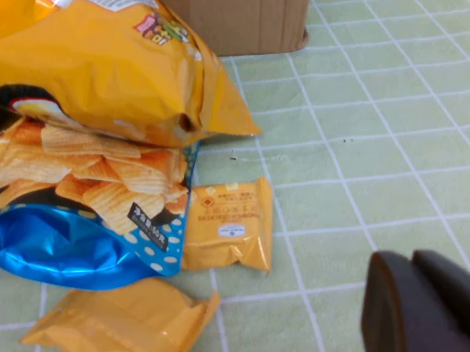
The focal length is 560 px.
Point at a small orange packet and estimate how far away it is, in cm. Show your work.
Position in the image: (231, 223)
Opposite edges: (188, 222), (272, 224)
Size in pixels = √((272 − 188)² + (224 − 222)²) = 84 px
Real size ≈ 4.8 cm
Depth = focal length × real size ÷ size in pixels = 560 × 4.8 ÷ 84 = 32.0 cm
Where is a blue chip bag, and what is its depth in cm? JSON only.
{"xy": [74, 214], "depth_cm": 25.9}
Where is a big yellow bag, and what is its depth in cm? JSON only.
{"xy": [65, 36], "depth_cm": 26.7}
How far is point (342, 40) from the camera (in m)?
0.498
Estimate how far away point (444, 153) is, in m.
0.387
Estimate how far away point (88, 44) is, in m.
0.259
